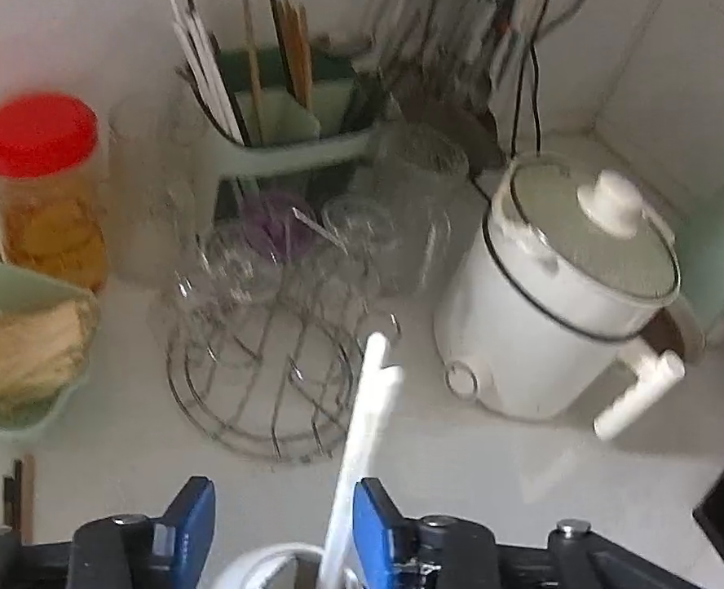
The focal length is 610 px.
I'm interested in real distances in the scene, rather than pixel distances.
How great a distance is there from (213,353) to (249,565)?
0.812 feet

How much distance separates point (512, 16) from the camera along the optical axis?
54.5cm

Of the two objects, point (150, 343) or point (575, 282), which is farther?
point (150, 343)

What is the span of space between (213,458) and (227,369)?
84 millimetres

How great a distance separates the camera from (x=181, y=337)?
510 millimetres

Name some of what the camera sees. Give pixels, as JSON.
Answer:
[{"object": "white stick", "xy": [356, 457]}]

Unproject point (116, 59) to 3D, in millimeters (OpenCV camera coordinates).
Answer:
(-200, -203, 462)

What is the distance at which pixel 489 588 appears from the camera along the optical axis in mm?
83

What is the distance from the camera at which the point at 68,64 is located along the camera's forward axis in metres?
0.436

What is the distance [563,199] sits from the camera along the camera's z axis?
1.585 feet

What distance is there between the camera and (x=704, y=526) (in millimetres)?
544

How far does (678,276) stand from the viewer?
1.590ft

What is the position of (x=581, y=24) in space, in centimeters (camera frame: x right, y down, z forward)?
(34.5, -41.6, 83.6)

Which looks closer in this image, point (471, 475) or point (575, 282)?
point (575, 282)

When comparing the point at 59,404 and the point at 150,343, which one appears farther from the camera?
the point at 150,343

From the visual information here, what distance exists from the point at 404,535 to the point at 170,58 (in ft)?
1.627

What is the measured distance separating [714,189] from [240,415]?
3.021ft

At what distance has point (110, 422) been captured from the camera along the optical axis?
43.7 centimetres
